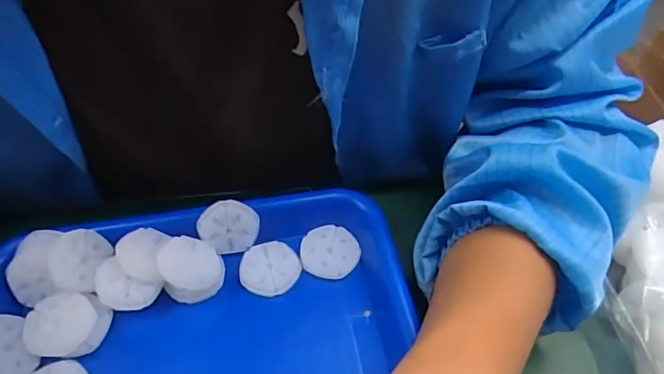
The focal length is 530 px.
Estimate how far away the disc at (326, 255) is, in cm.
34.4
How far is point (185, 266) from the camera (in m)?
0.318
